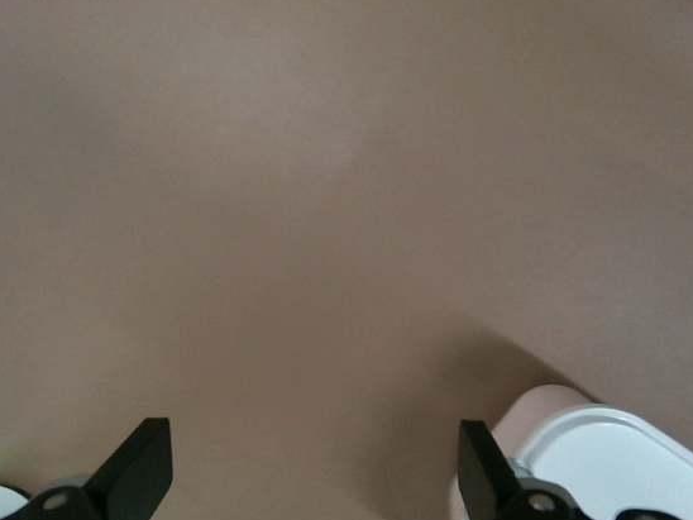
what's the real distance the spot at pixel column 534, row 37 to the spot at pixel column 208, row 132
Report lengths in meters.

0.366 m.

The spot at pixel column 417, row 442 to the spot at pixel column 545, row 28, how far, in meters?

0.469 m.

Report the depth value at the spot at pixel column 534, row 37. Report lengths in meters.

0.509 m.

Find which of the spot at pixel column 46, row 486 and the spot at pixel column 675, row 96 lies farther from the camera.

The spot at pixel column 46, row 486.

